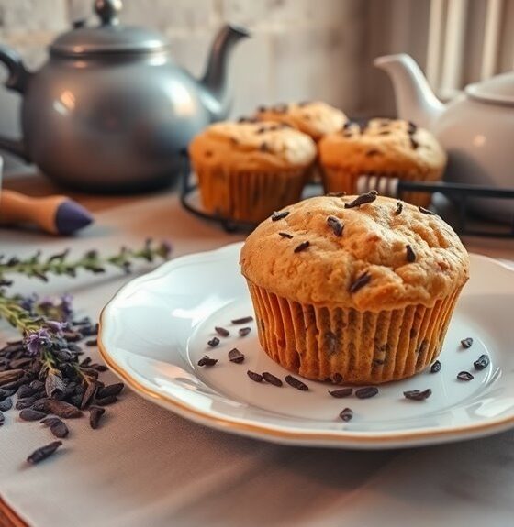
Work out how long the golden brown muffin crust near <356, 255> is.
0.081 m
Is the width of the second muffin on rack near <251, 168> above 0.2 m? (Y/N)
N
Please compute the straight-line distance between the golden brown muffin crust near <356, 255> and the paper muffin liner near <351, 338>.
0.031 m
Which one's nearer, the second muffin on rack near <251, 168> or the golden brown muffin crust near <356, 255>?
The golden brown muffin crust
